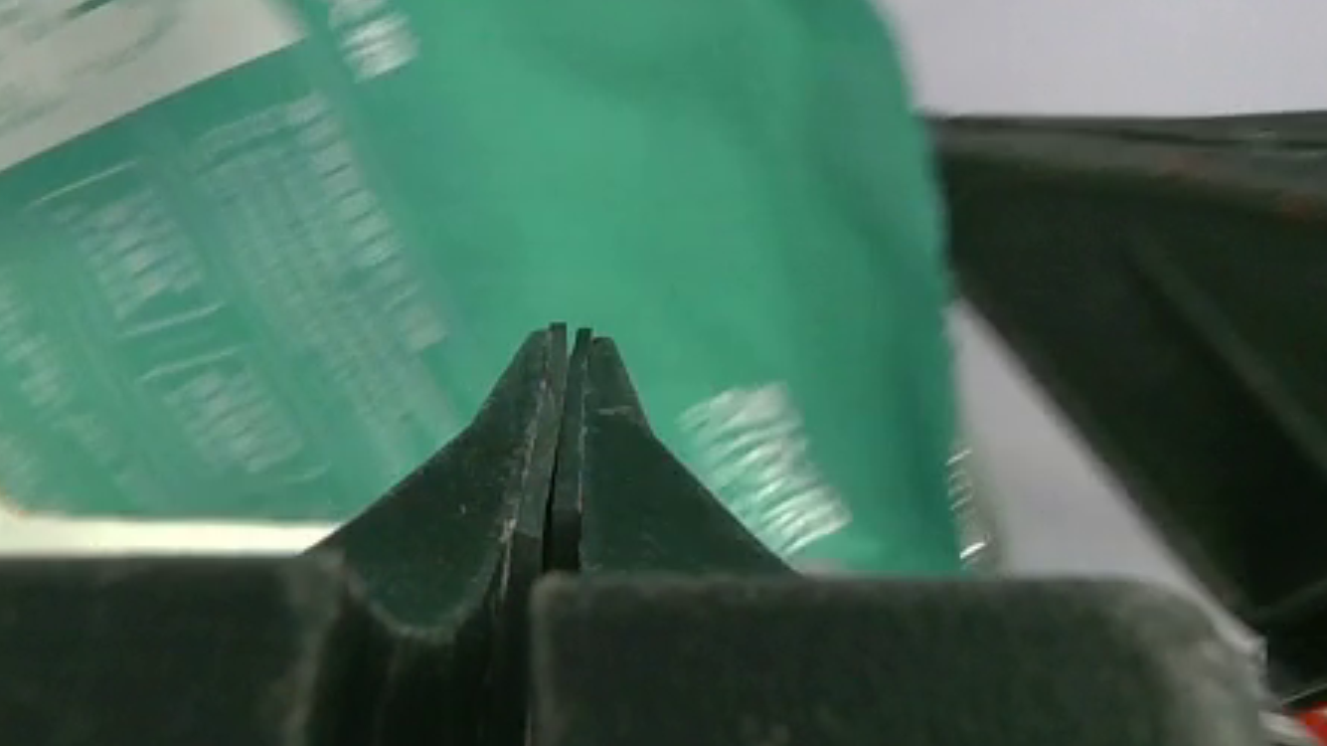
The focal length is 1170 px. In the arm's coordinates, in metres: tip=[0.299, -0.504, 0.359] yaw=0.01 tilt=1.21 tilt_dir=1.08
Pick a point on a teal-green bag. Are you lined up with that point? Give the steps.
Teal-green bag: at (407, 22)
Going straight down, the gripper lands at: (130, 349)
Error right in the image ≈ 0.003 m
Error up in the image ≈ 0.050 m
Image right, in the arm's axes = (cos(yaw), sin(yaw)) = (cos(0.01), sin(0.01)) = (1.000, 0.010)
Image up, in the arm's axes = (-sin(yaw), cos(yaw)) = (-0.010, 1.000)
Move = error right × image right + error up × image up = 0.003 × (1.000, 0.010) + 0.050 × (-0.010, 1.000) = (0.003, 0.050) m
New position = tip + move = (0.299, -0.504) + (0.003, 0.050) = (0.302, -0.454) m
Length of the move = √(0.003² + 0.050²) = 0.050 m
Lined up (within 0.02 m)? 0.050 ≥ 0.02, so no
